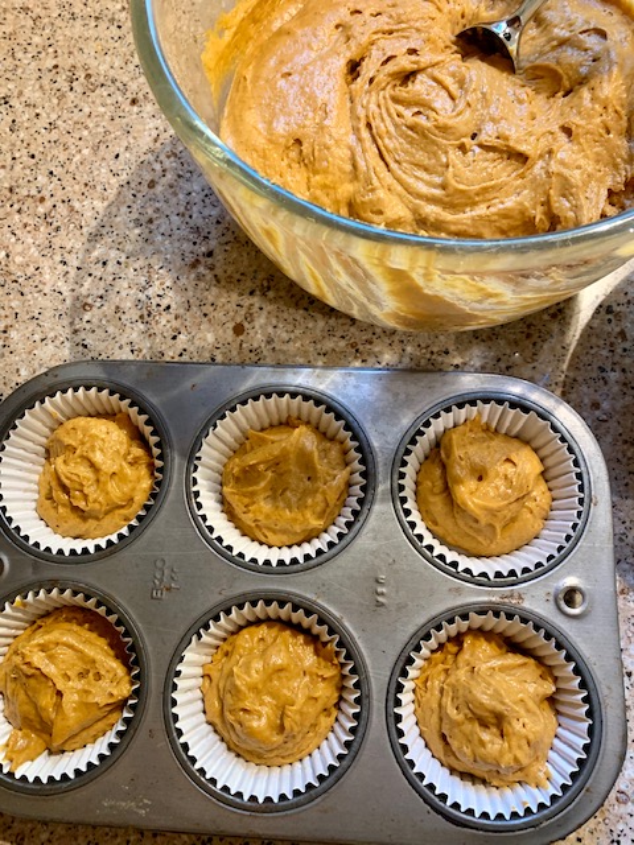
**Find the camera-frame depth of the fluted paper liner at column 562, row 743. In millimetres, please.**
353

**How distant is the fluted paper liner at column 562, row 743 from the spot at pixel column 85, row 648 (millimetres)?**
160

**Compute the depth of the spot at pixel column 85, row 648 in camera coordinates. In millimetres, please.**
365

